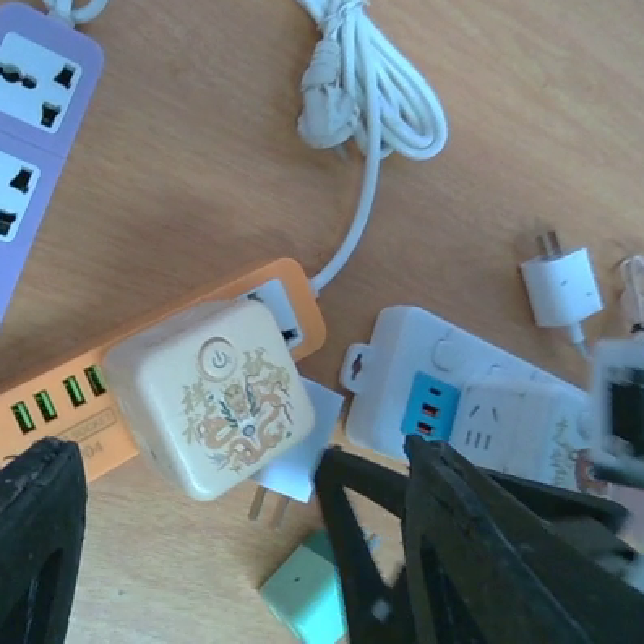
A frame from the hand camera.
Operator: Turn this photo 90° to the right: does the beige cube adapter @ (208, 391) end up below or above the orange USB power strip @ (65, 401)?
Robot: below
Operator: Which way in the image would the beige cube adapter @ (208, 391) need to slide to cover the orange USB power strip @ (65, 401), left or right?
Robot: left
